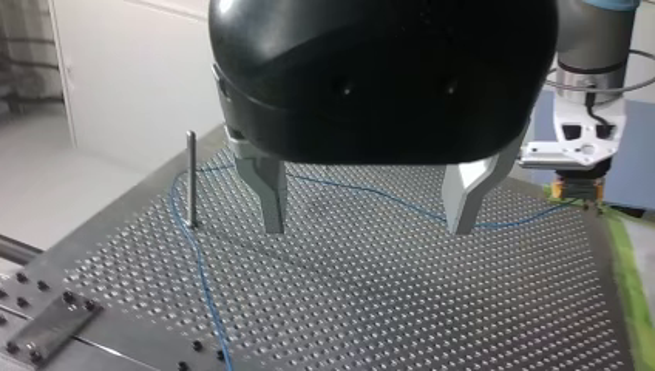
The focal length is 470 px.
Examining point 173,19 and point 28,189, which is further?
point 28,189

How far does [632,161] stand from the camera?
3.632 ft

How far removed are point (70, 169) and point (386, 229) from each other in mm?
1639

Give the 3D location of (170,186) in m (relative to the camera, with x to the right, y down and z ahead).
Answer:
(-0.274, -0.023, 0.794)

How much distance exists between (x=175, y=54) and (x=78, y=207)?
67.4 centimetres

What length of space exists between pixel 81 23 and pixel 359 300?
5.329 ft

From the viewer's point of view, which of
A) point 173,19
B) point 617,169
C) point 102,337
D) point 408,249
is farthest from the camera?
point 173,19

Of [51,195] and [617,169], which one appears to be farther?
[51,195]

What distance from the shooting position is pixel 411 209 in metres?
0.86

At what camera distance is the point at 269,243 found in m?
0.71

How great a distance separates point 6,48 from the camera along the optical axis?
6.629ft

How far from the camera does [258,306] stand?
1.990 feet

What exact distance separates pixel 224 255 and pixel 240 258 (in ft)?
0.07

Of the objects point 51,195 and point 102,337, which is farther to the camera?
point 51,195

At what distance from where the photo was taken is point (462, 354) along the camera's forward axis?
1.958 feet

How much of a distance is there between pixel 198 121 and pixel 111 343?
1.36 m

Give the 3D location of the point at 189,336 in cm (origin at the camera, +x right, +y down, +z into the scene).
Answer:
(-16.9, 16.0, 55.2)

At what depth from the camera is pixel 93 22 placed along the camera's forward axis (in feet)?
5.55

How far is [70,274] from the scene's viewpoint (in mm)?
600

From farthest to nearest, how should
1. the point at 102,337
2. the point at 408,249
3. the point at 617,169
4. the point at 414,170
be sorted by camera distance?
the point at 617,169 > the point at 414,170 > the point at 408,249 > the point at 102,337

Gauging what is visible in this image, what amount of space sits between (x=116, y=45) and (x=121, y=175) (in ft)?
1.74

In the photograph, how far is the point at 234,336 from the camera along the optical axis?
56.4 cm

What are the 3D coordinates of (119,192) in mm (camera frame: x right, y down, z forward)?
(-846, -31, 1869)
